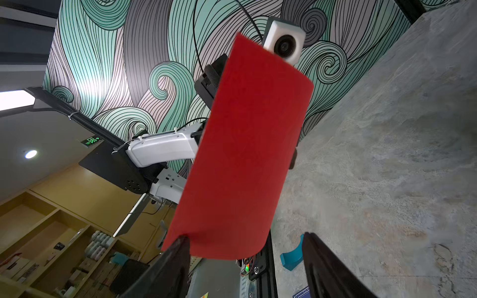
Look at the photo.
(1) Which way should the end effector shift to line up with the red paper sheet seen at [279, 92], left or right?
(a) left (b) right
Solution: b
(2) Along the approach axis only, how far from the fingertips to the red paper sheet? Round it.
Solution: 3 centimetres
(3) What vertical correction in the tool frame aligns the tool tip with the red paper sheet?
(a) 7 centimetres up (b) 7 centimetres down
Solution: a
